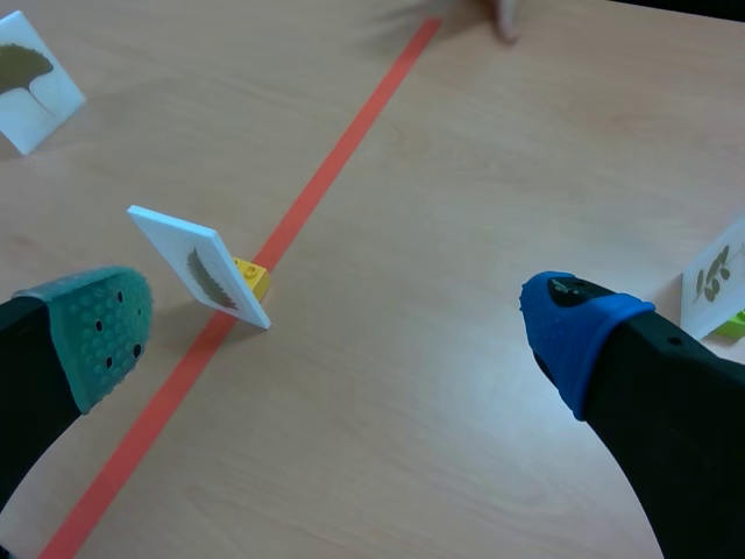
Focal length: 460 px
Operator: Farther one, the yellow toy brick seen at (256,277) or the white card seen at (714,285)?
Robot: the yellow toy brick
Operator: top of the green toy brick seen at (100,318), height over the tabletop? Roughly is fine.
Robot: 246 mm
